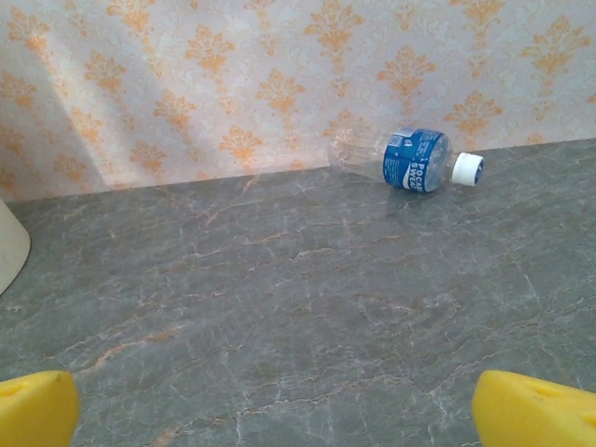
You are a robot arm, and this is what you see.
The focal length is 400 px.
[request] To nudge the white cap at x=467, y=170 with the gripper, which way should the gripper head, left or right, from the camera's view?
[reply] right
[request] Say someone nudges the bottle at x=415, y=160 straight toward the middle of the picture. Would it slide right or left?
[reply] left
